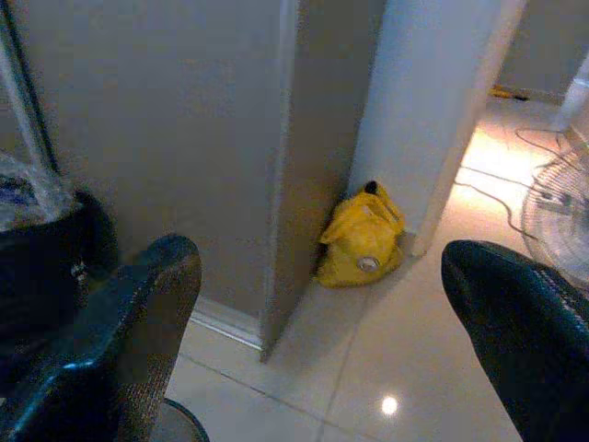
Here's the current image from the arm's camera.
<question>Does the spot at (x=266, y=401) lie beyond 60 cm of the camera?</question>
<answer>Yes</answer>
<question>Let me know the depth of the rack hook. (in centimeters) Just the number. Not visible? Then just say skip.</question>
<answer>skip</answer>
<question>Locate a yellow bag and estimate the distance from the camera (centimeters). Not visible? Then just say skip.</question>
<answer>(x=361, y=237), 100.4 cm</answer>
